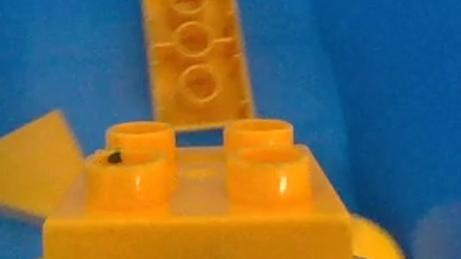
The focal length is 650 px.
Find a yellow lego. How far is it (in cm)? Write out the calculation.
Pixel: (198, 67)
Edge pixels: (148, 46), (241, 35)
Size in the image = √((241 - 148)² + (46 - 35)²) = 94 px
Physical size ≈ 3.2 cm
Depth = focal length · physical size / size in the image = 650 · 3.2 / 94 = 22.1 cm
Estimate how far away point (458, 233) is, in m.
0.159
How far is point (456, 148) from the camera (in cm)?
15.8
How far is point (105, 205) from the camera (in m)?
0.066
